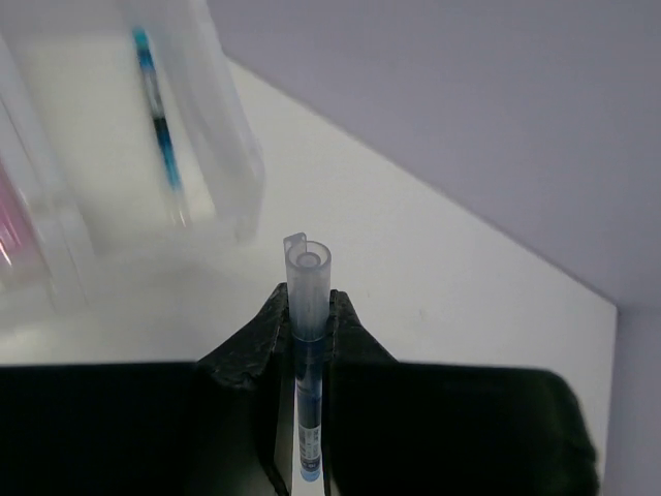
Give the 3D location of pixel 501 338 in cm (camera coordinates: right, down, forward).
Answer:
(22.5, 11.4, 53.2)

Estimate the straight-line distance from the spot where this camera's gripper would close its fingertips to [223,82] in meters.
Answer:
0.18

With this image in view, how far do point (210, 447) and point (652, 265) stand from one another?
637mm

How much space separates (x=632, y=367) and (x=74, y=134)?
0.93 m

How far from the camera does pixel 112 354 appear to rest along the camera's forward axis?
0.28m

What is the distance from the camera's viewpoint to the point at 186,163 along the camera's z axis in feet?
1.01

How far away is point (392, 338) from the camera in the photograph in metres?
0.42

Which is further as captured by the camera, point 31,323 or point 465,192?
point 465,192

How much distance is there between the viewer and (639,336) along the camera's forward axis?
0.76 m

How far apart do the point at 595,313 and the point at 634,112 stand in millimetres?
530

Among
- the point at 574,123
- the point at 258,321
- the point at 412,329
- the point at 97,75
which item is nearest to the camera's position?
the point at 258,321

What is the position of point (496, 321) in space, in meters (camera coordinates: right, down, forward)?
(0.216, 0.091, 0.528)

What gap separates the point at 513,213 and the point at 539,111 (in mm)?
196

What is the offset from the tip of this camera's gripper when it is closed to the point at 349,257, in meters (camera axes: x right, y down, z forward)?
(0.025, -0.011, 0.246)

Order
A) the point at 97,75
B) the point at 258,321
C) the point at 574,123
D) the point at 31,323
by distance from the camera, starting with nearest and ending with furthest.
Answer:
1. the point at 258,321
2. the point at 31,323
3. the point at 97,75
4. the point at 574,123

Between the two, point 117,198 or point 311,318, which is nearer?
point 311,318

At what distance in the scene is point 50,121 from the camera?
0.840 ft

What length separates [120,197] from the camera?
281mm

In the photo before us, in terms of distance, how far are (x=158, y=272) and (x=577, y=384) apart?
660mm

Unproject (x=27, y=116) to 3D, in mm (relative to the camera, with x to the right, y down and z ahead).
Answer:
(-145, -65, 192)

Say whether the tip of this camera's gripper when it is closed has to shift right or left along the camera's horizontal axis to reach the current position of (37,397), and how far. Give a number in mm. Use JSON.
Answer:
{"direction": "left", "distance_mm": 17}

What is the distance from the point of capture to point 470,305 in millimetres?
499

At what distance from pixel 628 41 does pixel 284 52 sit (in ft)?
0.72

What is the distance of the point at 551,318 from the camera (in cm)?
60.8

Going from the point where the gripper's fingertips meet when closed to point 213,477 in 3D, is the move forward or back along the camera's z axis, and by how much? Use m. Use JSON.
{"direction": "back", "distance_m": 0.102}

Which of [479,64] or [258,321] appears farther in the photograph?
[479,64]

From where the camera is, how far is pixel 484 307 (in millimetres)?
515
